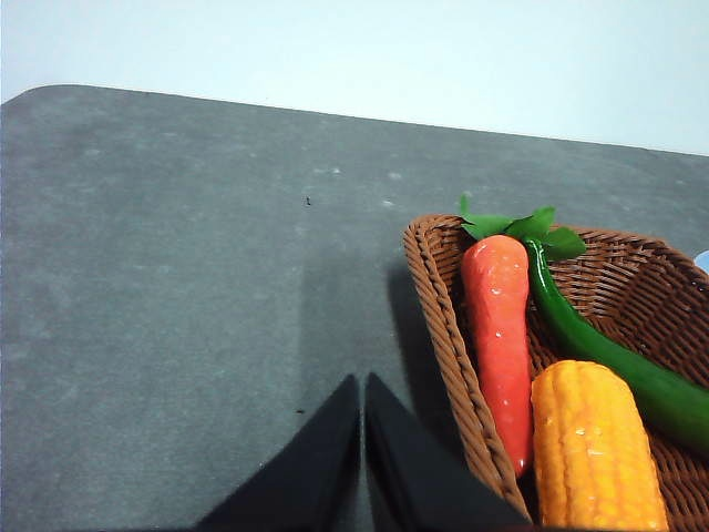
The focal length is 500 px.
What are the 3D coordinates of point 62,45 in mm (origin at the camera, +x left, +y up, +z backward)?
(389, 278, -640)

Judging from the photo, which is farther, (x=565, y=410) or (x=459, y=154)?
(x=459, y=154)

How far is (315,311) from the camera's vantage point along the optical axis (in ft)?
1.119

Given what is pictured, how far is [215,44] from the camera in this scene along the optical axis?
2.151 feet

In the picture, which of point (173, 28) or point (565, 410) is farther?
point (173, 28)

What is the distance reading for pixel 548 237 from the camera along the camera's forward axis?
1.103 ft

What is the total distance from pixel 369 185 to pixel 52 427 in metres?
0.367

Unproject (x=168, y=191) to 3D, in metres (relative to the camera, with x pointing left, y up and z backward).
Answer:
(0.180, 0.067, -0.456)

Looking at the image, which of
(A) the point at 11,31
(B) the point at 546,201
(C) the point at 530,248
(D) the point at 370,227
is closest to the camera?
(C) the point at 530,248

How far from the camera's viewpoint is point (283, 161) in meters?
0.555

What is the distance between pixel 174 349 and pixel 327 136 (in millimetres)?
416

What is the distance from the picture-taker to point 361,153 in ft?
2.013

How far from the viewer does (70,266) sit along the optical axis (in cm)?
34.4

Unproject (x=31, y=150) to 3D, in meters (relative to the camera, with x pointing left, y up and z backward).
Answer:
(0.323, 0.110, -0.484)

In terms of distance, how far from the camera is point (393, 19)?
65.8 cm

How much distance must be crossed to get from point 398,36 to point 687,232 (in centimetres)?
42.5

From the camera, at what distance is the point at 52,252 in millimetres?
353

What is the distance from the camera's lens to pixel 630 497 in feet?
0.597

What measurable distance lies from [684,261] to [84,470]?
368 millimetres

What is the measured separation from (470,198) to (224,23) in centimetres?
38.8

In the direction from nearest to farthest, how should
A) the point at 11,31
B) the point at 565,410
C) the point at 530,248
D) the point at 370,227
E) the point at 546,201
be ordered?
the point at 565,410, the point at 530,248, the point at 370,227, the point at 546,201, the point at 11,31

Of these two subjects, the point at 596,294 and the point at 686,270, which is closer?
the point at 686,270

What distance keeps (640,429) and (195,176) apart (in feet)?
1.392
